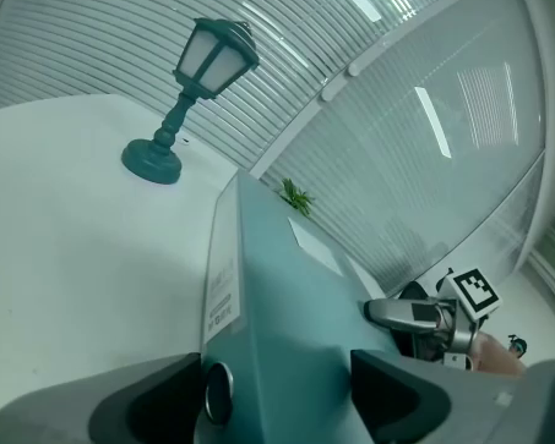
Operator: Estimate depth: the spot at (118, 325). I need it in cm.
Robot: It's about 7.1 cm away.
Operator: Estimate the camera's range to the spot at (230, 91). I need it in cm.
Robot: The spot at (230, 91) sits about 39.7 cm away.
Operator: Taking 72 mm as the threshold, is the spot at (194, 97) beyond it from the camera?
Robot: Yes
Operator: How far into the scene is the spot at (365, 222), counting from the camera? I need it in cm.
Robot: Somewhere near 66.9 cm.
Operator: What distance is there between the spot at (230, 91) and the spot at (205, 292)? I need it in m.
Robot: Best guess: 0.455 m.
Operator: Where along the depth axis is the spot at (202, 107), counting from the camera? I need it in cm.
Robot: I'd say 40.2 cm.
